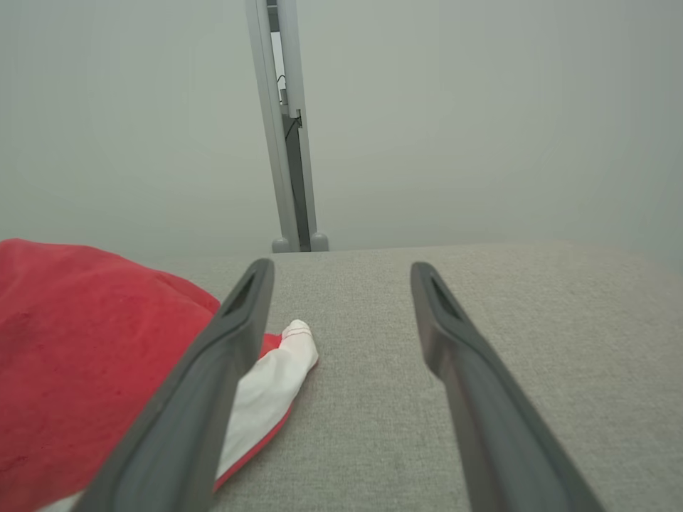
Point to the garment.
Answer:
(35, 340)

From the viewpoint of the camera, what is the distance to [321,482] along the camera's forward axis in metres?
0.182

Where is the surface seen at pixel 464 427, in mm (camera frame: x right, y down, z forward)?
(24, 33, 67)

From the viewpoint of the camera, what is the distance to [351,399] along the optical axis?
0.225 meters

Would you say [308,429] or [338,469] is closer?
[338,469]

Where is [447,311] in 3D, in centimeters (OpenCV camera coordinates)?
(2.6, 1.4, 8.6)

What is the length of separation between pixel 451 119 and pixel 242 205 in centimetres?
45.7

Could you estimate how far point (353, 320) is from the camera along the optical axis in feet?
0.971

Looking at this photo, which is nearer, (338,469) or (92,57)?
(338,469)

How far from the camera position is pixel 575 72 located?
0.622 meters

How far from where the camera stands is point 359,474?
0.605 ft

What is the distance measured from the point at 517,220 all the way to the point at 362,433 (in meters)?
0.701

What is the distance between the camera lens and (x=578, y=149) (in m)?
0.689

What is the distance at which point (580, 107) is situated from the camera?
65.0 centimetres

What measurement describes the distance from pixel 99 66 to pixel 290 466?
74.3 cm

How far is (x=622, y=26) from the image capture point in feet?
1.916

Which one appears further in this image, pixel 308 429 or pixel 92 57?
pixel 92 57

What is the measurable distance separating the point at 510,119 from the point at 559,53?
0.440ft
